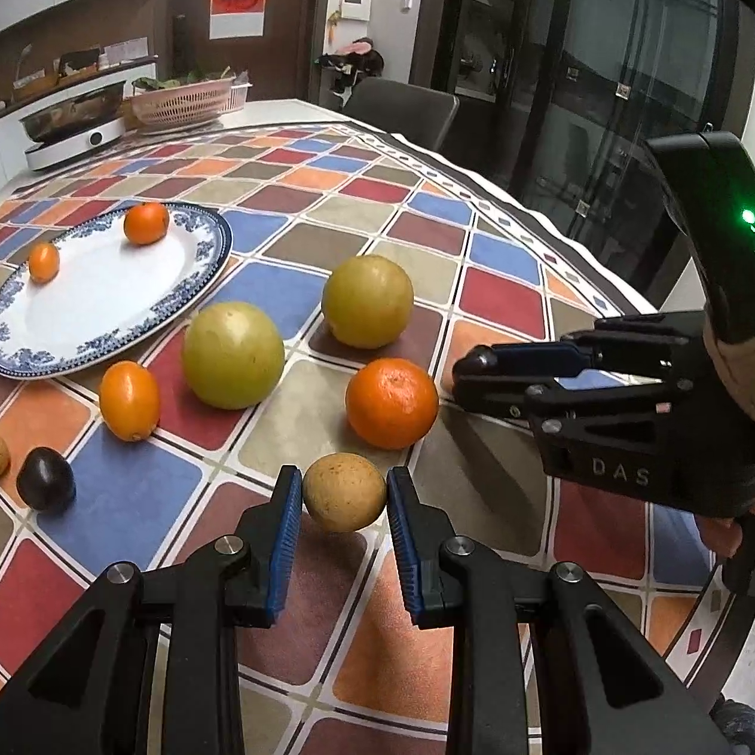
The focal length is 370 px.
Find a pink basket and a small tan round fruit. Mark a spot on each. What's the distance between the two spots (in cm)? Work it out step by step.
Pink basket: at (184, 100), depth ~ 50.5 cm
Small tan round fruit: at (344, 491), depth ~ 10.8 cm
Difference in the image plane ~ 66.1 cm
Depth difference = 50.5 - 10.8 = 39.7 cm
Total distance = sqrt(difference in the image plane**2 + depth difference**2) = sqrt(66.1**2 + 39.7**2) = 77.1 cm
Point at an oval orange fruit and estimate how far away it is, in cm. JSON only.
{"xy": [129, 399], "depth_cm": 13.9}
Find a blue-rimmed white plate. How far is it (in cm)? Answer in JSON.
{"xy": [108, 300], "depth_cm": 21.2}
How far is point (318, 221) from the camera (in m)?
0.301
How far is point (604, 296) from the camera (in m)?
0.288
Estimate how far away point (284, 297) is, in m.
0.228
